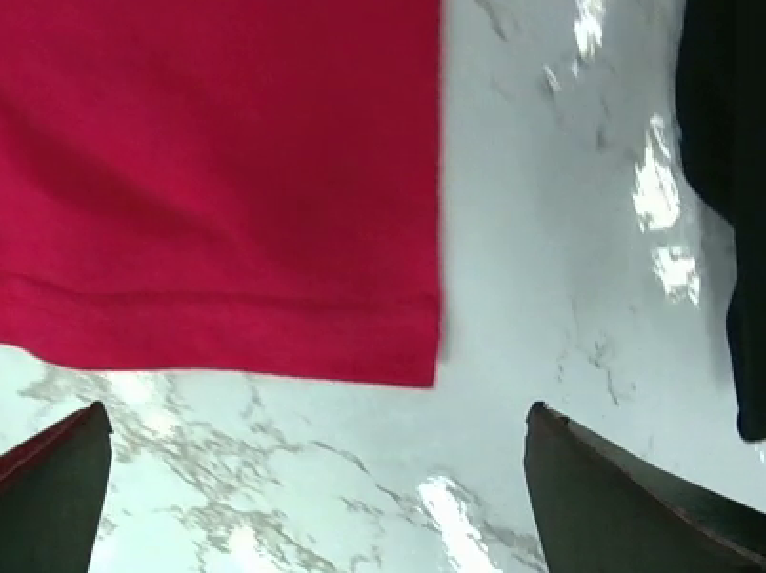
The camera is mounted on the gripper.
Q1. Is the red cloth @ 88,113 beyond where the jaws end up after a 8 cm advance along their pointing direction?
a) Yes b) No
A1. b) No

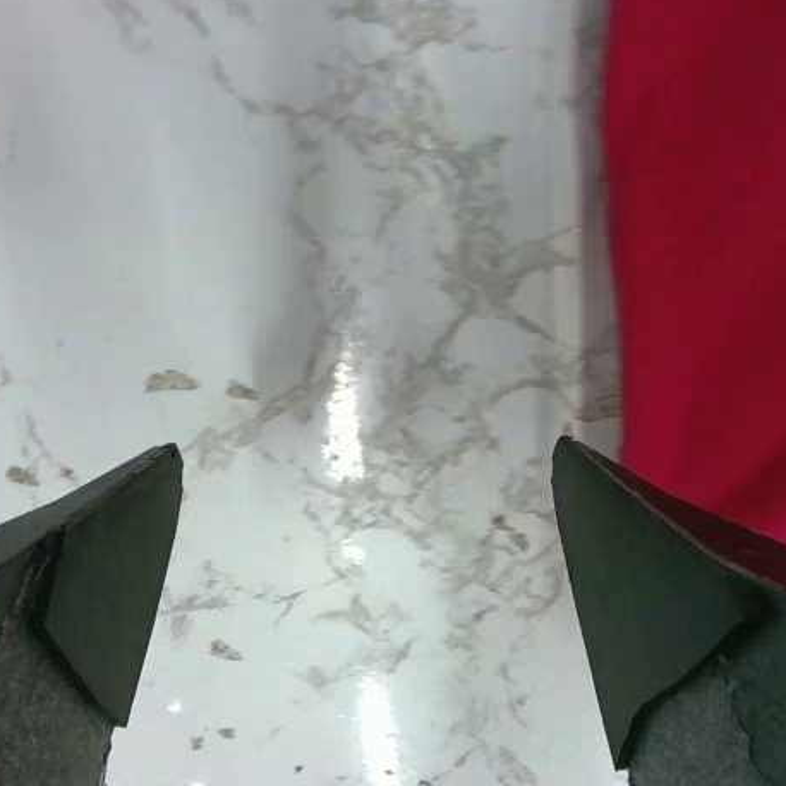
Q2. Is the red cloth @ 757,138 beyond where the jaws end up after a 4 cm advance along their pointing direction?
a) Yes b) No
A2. a) Yes

